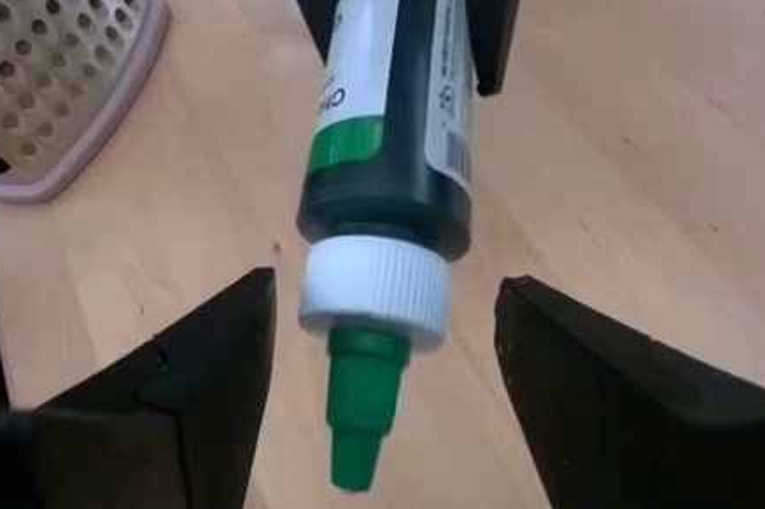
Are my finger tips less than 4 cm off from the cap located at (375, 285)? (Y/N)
Y
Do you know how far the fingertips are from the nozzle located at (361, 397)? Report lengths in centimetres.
2.3
